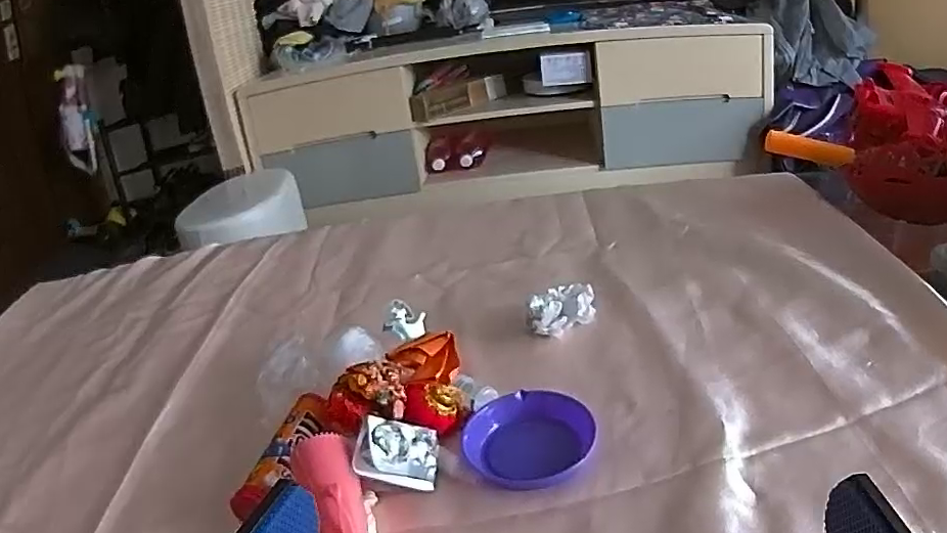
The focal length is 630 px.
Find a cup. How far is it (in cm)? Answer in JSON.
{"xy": [344, 520], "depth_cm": 27.7}
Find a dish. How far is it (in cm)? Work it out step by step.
Position in the image: (528, 440)
Edge pixels: (460, 439), (596, 439)
Size in the image = 596 - 460 = 136 px
Actual size ≈ 7.8 cm
Depth = focal length · actual size / size in the image = 630 · 7.8 / 136 = 36.1 cm
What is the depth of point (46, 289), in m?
0.651
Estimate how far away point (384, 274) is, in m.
0.566
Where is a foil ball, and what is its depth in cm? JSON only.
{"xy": [561, 310], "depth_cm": 45.4}
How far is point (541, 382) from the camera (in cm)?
40.9
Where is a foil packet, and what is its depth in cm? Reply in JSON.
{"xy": [395, 450], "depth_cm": 31.2}
